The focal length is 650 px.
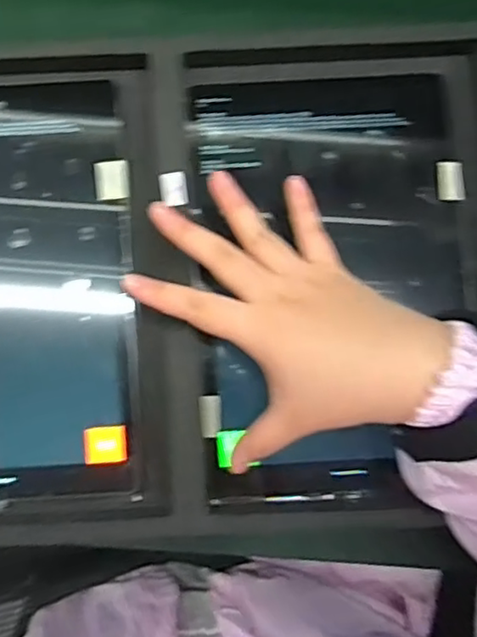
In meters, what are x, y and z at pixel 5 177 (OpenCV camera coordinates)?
(-0.146, -0.089, 0.388)

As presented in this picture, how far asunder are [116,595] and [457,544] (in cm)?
20.3

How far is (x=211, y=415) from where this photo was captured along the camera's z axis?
0.40 metres

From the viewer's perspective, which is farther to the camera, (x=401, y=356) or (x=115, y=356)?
(x=115, y=356)

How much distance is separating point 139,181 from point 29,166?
2.79 inches

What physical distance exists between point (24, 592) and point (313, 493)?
0.735 feet

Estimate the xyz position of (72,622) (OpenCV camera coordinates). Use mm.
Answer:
(-101, 180, 395)

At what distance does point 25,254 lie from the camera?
1.279ft

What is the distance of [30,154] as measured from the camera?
393 mm

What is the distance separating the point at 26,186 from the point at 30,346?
0.10 metres

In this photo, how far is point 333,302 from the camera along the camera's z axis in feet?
1.21

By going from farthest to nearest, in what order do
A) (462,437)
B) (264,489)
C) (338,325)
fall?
1. (264,489)
2. (338,325)
3. (462,437)

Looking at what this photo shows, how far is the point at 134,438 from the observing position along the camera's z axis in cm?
39.0

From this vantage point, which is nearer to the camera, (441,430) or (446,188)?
(441,430)

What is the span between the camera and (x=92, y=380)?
39.0cm

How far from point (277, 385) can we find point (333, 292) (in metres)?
0.06

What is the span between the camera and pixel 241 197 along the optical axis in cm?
36.7

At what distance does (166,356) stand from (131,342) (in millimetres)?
27

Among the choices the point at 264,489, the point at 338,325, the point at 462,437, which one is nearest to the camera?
the point at 462,437

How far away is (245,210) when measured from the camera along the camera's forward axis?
367mm

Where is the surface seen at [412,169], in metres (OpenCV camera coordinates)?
(0.106, -0.095, 0.421)

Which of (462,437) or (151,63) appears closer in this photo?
(462,437)

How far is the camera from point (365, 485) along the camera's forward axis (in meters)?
0.41
